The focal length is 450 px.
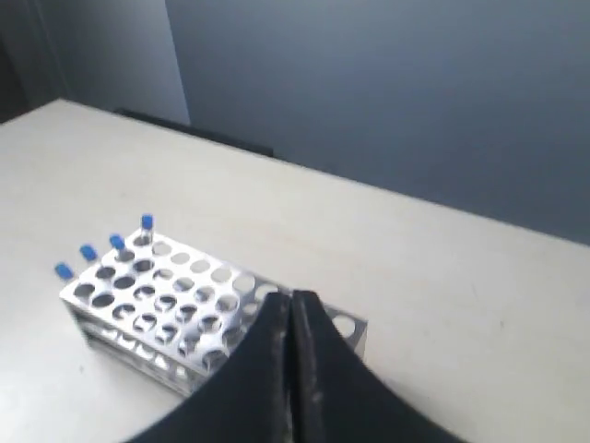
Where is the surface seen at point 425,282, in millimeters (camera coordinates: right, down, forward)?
(159, 97, 550)

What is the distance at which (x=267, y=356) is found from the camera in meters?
0.084

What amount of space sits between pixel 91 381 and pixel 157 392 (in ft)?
0.231

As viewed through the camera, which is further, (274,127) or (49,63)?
(49,63)

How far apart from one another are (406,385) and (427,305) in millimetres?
106

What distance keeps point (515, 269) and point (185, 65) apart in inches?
38.59

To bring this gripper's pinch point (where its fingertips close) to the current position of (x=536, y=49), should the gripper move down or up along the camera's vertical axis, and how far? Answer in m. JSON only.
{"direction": "up", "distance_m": 0.277}

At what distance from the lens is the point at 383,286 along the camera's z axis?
0.547 meters

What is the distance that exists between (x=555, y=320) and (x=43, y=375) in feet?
1.780

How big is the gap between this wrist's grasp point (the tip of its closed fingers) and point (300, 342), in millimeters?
28

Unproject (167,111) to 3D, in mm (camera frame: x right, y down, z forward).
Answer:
(-388, -280, 1399)

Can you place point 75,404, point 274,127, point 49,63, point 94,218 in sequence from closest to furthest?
point 75,404 < point 94,218 < point 274,127 < point 49,63

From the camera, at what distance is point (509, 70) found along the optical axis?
2.538ft

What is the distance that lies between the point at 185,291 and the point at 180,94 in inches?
38.57

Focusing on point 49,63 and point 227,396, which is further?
point 49,63

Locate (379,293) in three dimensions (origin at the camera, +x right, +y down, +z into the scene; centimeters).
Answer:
(10.1, 10.8, 53.8)

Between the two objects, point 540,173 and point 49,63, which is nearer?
point 540,173

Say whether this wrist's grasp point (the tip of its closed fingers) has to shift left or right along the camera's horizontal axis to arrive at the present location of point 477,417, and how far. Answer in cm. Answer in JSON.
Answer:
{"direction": "right", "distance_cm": 16.8}

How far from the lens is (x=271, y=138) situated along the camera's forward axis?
1.195 m

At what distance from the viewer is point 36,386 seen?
45.7 centimetres

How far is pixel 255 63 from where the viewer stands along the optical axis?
107.7cm

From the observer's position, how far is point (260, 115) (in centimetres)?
116.8

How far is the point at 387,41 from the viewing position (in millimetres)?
858

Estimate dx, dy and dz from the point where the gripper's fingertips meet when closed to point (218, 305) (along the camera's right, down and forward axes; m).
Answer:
(-0.070, 0.065, 0.306)

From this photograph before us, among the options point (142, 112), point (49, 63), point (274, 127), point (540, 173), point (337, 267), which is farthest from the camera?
point (49, 63)

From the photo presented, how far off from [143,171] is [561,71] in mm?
704

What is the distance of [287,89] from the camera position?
1066 mm
